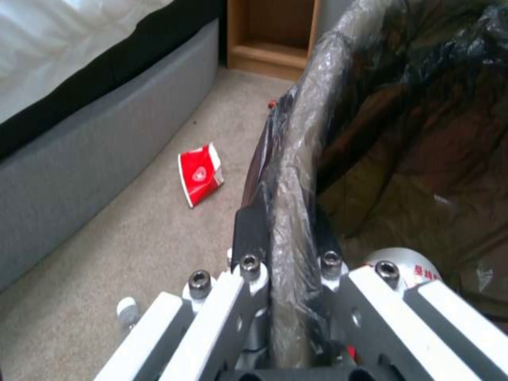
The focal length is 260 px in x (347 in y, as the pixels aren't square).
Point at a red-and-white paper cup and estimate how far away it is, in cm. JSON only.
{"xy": [198, 164], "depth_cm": 68.1}
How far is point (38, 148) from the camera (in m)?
0.43
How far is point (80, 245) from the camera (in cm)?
52.2
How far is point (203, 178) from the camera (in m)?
0.65
